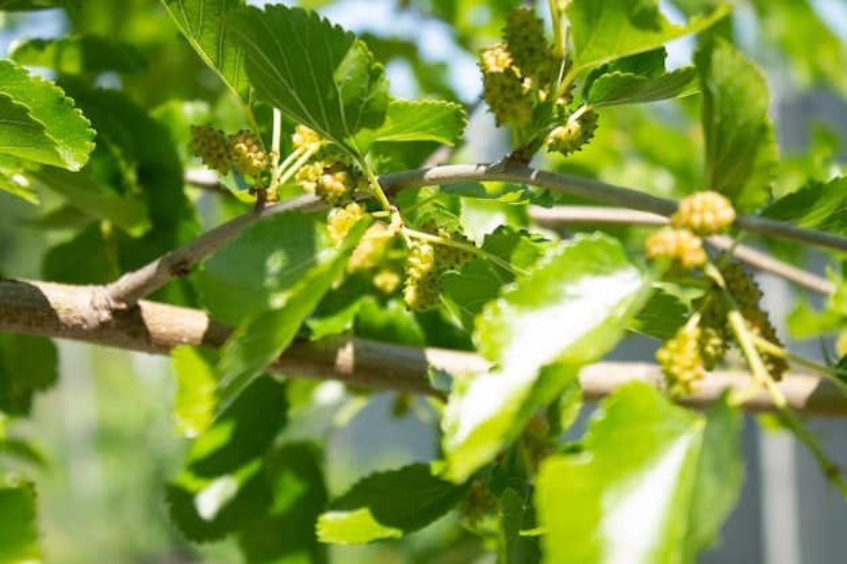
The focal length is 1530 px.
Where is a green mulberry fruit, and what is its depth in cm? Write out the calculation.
Pixel: (682, 361)
Endpoints: (678, 396), (683, 326)
Span in pixels = √((683 - 678)² + (396 - 326)²) = 70 px
Actual span ≈ 1.2 cm
Depth = focal length × actual span / span in pixels = 1530 × 1.2 / 70 = 26.2 cm
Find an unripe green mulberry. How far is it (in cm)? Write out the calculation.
Pixel: (752, 311)
Endpoints: (731, 261), (781, 376)
Span in pixels = √((781 - 731)² + (376 - 261)²) = 125 px
Actual span ≈ 2.3 cm
Depth = focal length × actual span / span in pixels = 1530 × 2.3 / 125 = 28.2 cm
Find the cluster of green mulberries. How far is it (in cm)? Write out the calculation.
Pixel: (516, 68)
Endpoints: (504, 125), (528, 8)
Span in pixels = √((528 - 504)² + (125 - 8)²) = 119 px
Actual span ≈ 2.3 cm
Depth = focal length × actual span / span in pixels = 1530 × 2.3 / 119 = 29.6 cm
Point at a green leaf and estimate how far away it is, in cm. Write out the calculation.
Pixel: (540, 344)
Endpoints: (445, 474), (621, 246)
Span in pixels = √((621 - 445)² + (474 - 246)²) = 288 px
Actual span ≈ 4.8 cm
Depth = focal length × actual span / span in pixels = 1530 × 4.8 / 288 = 25.5 cm
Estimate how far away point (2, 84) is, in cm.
31.0
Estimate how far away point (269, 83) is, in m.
0.297
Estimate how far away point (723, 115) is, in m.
0.270
